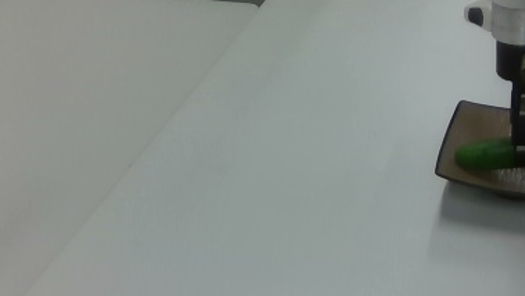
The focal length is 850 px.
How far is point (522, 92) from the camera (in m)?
1.07
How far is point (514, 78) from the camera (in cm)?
106.8
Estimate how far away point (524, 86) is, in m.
1.07
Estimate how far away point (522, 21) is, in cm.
101.6
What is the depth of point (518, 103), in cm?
107.8
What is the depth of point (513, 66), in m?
1.06
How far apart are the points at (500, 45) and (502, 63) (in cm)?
2.3
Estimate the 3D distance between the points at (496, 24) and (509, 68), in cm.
6.0
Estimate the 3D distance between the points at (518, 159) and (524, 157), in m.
0.007
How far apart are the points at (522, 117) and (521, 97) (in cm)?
3.2
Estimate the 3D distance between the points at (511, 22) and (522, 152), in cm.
18.6
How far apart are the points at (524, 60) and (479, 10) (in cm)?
8.9
